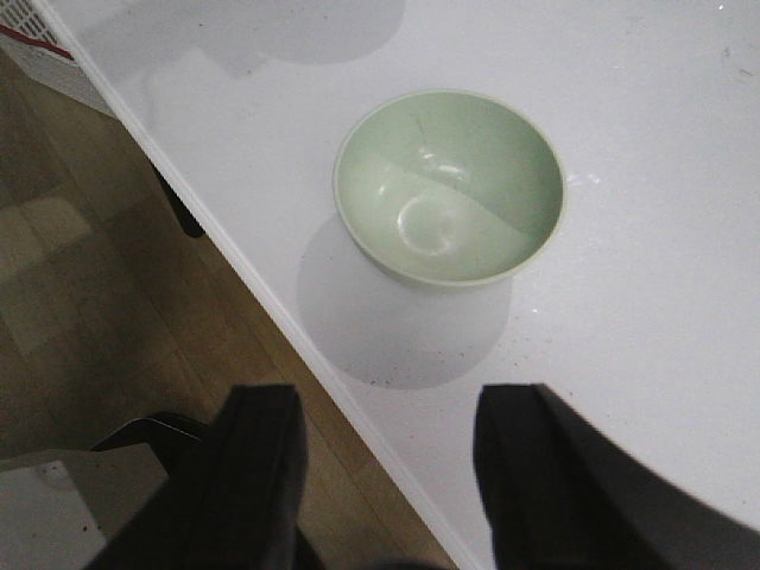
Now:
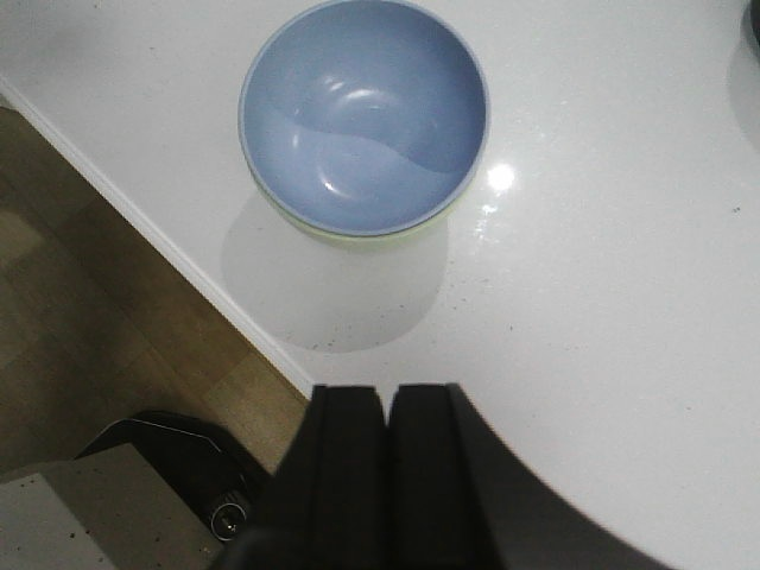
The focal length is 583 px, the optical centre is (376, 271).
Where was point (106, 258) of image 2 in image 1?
[148, 256]
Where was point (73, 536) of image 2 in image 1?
[85, 529]
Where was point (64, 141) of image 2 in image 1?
[156, 150]
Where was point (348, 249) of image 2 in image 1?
[415, 290]
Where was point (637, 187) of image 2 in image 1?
[709, 268]
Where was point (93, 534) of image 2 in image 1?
[104, 531]
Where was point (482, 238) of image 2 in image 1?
[547, 299]
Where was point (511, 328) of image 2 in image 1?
[569, 392]
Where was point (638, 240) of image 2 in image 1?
[706, 322]
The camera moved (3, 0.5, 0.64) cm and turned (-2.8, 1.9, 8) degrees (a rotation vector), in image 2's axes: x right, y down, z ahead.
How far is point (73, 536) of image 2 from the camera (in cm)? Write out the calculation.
Same point in image 1: (85, 529)
Lens distortion: small
Without the rotation = (85, 529) rotated by (2.8, -1.9, -8) degrees = (104, 538)
Parallax in x = 104 - 73 = 31 px
Pixels from centre = 104 - 376 = -272 px
Depth = (focal length * move right - pixels from centre * move ahead) / parallax = (583 * 3 - (-272) * 0.64) / 31 = (1749 - (-174.08)) / 31 = 1923.08 / 31 = 62.0 cm
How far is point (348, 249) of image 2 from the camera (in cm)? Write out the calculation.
Same point in image 1: (415, 290)
Lens distortion: small
Without the rotation = (415, 290) rotated by (2.8, -1.9, -8) degrees = (396, 257)
Parallax in x = 396 - 348 = 48 px
Pixels from centre = 396 - 376 = 20 px
Depth = (focal length * move right - pixels from centre * move ahead) / parallax = (583 * 3 - 20 * 0.64) / 48 = (1749 - 12.8) / 48 = 1736.2 / 48 = 36.2 cm
